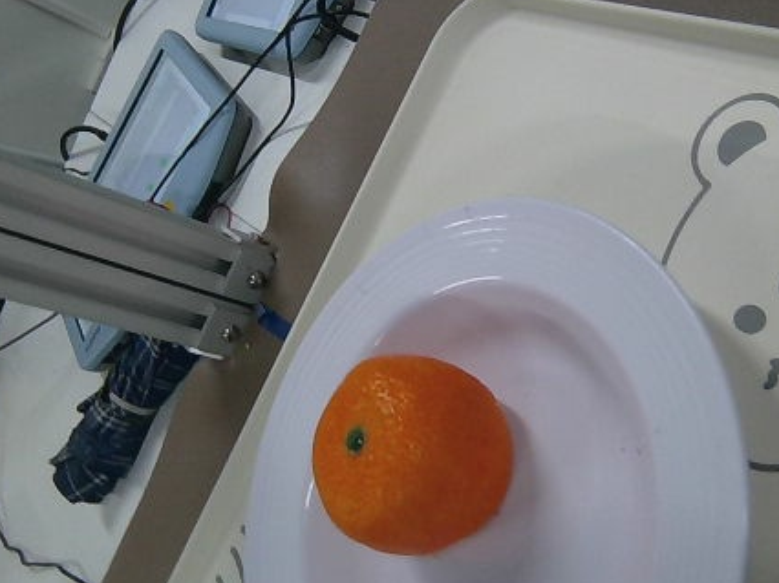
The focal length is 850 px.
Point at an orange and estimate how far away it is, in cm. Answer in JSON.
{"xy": [414, 443], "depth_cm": 27.6}
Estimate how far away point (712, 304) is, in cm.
27.4
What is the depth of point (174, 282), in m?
0.432
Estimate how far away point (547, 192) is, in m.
0.337
